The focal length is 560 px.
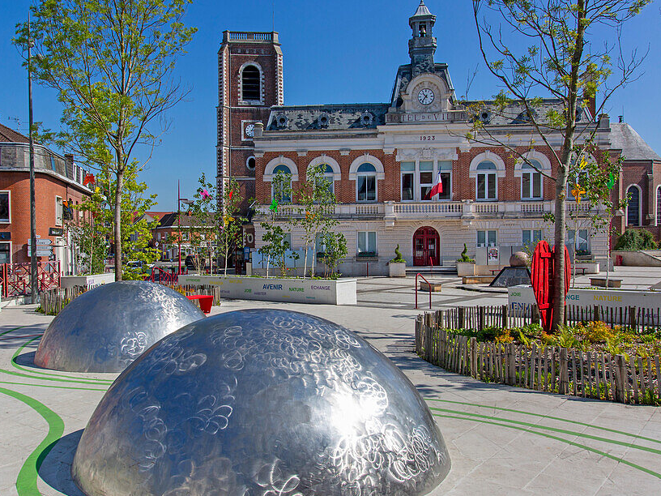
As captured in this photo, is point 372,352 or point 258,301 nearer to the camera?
point 372,352

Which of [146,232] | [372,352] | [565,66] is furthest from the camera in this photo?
[146,232]

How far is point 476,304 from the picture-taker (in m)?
23.7

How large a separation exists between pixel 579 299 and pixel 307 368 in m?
16.1

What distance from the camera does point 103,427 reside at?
508 centimetres

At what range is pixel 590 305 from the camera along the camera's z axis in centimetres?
1786

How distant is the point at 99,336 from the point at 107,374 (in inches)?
29.1

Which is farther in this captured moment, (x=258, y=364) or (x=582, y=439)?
(x=582, y=439)

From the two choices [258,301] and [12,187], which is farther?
[12,187]

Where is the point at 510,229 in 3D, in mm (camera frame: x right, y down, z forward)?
(14614, -1459, 45803)

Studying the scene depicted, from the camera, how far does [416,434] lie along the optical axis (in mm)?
5260

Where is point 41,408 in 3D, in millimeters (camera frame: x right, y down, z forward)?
(-4349, 2421, 8192)

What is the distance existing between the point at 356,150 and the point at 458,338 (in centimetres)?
3712

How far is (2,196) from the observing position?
40913 mm

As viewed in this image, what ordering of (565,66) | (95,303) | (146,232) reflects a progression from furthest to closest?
(146,232) → (565,66) → (95,303)

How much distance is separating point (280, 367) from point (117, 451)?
160cm

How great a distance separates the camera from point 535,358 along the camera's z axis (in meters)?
9.74

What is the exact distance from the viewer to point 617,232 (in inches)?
2358

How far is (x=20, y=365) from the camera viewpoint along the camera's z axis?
37.3ft

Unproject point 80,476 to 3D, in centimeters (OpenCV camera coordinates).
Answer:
(-240, 219, 522)

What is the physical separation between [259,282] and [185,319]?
16.4 metres

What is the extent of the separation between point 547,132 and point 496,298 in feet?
68.4

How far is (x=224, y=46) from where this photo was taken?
62.5m
